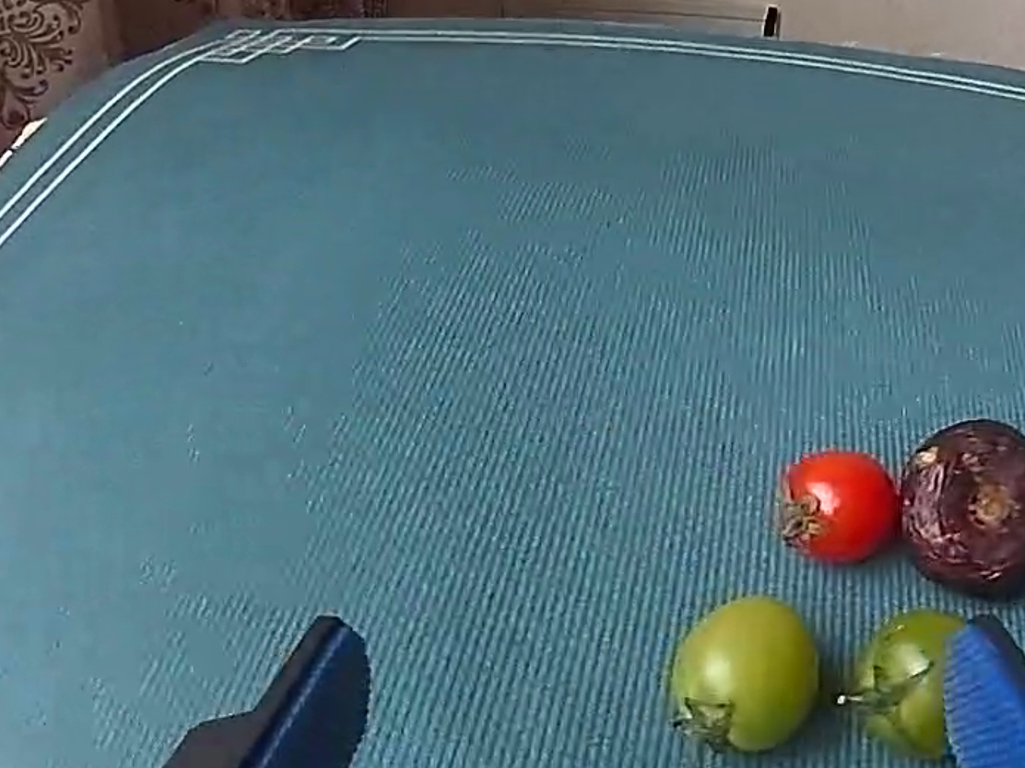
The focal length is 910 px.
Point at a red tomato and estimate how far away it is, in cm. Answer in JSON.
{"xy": [835, 496], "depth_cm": 20.1}
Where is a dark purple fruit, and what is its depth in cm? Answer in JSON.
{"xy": [974, 488], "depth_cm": 19.9}
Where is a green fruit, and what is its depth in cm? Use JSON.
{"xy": [893, 695], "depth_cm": 16.3}
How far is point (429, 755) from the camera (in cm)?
16.7
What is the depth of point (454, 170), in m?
0.334
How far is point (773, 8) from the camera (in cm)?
133.1
